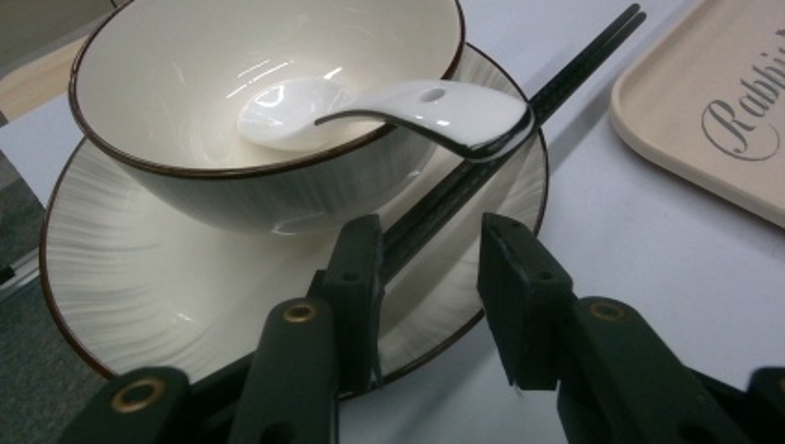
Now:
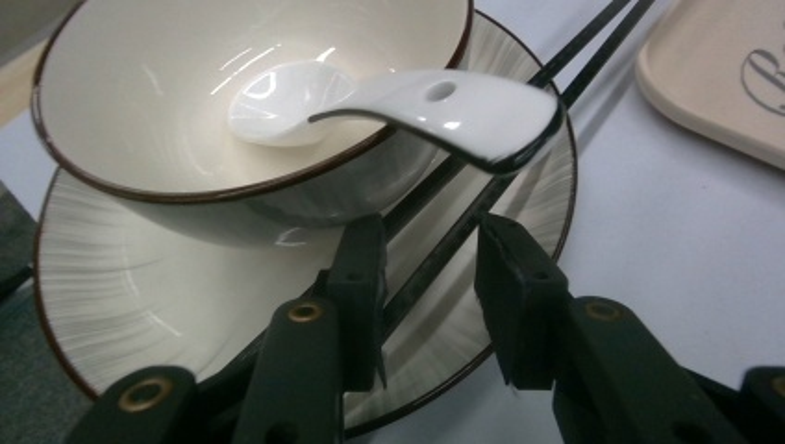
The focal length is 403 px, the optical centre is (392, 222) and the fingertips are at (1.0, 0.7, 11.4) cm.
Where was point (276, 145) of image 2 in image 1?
[280, 148]
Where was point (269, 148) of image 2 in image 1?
[273, 151]
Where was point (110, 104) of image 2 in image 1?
[135, 93]
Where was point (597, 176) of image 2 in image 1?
[568, 198]
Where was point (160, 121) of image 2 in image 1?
[176, 115]
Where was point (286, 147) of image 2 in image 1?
[288, 150]
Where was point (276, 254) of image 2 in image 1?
[272, 242]
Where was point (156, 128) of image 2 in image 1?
[172, 121]
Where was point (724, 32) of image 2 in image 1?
[689, 83]
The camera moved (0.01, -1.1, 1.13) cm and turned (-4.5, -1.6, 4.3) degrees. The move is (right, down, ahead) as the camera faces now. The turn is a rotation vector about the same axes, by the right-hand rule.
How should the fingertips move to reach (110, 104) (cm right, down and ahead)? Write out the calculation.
Match in image 1: (135, 93)
Lens distortion: small
With the camera's turn undone = (135, 93) rotated by (4.5, 1.6, -4.3) degrees = (134, 79)
Parallax in y = 79 - 104 = -25 px
Pixels from centre = 79 - 222 = -143 px
Depth = (focal length * move down - pixels from centre * move ahead) / parallax = (403 * (-1.1) - (-143) * 1.13) / (-25) = (-443.3 - (-161.59)) / (-25) = -281.71 / (-25) = 11.3 cm
Right of the camera = (x - centre x) * depth / focal length = (110 - 392) * 11.3 / 403 = -7.9 cm
Down from the camera = (y - centre y) * depth / focal length = (104 - 222) * 11.3 / 403 = -3.3 cm
Offset = (right, down, depth) - fingertips = (-7.9, -3.3, 11.3) - (1.0, 0.7, 11.4) = (-8.9, -4.0, -0.1) cm
Between the fingers? no
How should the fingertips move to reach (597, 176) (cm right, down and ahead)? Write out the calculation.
Match in image 1: (568, 198)
Lens distortion: small
With the camera's turn undone = (568, 198) rotated by (4.5, 1.6, -4.3) degrees = (580, 152)
Parallax in y = 152 - 176 = -24 px
Pixels from centre = 152 - 222 = -70 px
Depth = (focal length * move down - pixels from centre * move ahead) / parallax = (403 * (-1.1) - (-70) * 1.13) / (-24) = (-443.3 - (-79.1)) / (-24) = -364.2 / (-24) = 15.2 cm
Right of the camera = (x - centre x) * depth / focal length = (597 - 392) * 15.2 / 403 = 7.7 cm
Down from the camera = (y - centre y) * depth / focal length = (176 - 222) * 15.2 / 403 = -1.7 cm
Offset = (right, down, depth) - fingertips = (7.7, -1.7, 15.2) - (1.0, 0.7, 11.4) = (6.7, -2.4, 3.8) cm
Between the fingers? no
